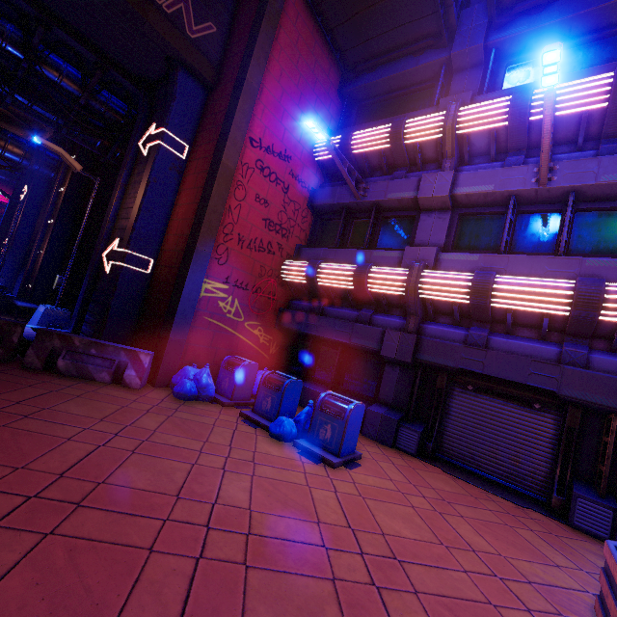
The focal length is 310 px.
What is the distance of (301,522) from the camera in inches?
151

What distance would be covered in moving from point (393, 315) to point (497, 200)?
408 cm

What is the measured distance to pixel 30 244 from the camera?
20.0 meters

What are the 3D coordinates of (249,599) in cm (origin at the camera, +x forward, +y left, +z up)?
(259, 50, -244)

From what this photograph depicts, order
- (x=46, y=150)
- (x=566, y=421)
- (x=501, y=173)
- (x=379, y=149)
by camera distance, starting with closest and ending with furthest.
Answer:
(x=566, y=421) < (x=501, y=173) < (x=379, y=149) < (x=46, y=150)

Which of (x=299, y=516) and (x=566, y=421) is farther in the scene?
(x=566, y=421)

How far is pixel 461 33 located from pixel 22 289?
21.2 metres

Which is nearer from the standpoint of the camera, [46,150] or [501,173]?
[501,173]

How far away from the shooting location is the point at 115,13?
8.27 meters

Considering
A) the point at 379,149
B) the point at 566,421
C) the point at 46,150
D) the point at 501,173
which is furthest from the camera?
the point at 46,150

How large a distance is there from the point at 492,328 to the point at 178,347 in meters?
8.08

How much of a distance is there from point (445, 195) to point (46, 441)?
9862 millimetres

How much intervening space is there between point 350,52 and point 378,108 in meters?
2.11

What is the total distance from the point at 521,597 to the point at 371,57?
14500 millimetres

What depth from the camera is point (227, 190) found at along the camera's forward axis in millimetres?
8656

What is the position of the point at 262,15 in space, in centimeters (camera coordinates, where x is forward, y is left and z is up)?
(881, 131, 836)

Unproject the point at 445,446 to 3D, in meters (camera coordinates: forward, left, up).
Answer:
(7.84, -3.49, -3.51)

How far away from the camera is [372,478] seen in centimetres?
572

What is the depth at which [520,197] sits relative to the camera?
7.80 meters

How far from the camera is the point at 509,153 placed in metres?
8.29

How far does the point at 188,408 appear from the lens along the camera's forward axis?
22.9 feet

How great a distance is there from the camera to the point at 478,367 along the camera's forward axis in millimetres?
7293

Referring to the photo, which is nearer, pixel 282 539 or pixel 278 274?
pixel 282 539
